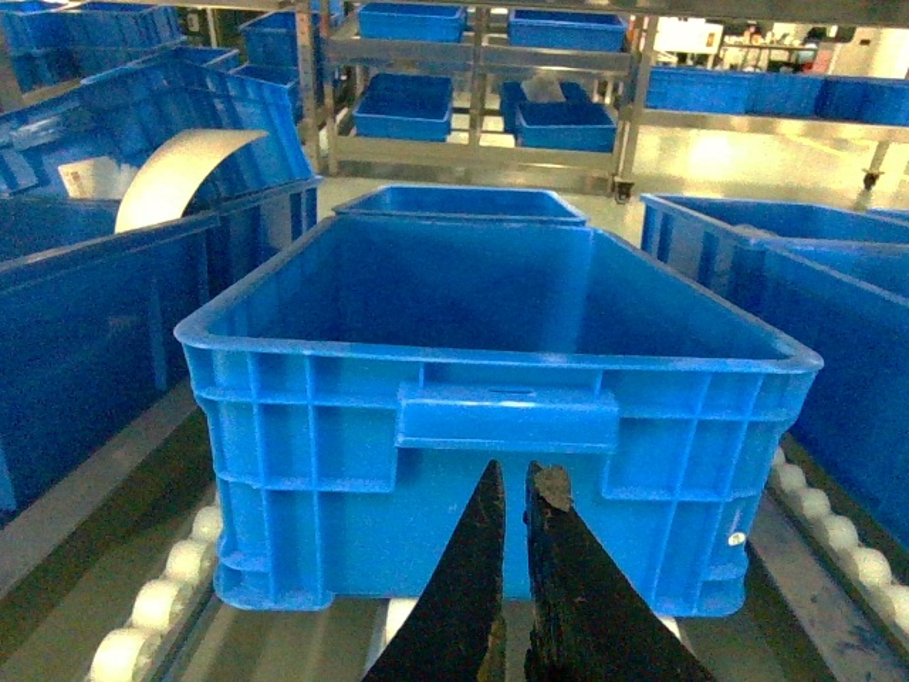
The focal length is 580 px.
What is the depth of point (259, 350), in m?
0.256
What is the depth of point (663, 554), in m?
0.313
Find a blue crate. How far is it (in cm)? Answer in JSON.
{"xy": [472, 368], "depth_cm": 26.4}
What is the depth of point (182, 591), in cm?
34.3
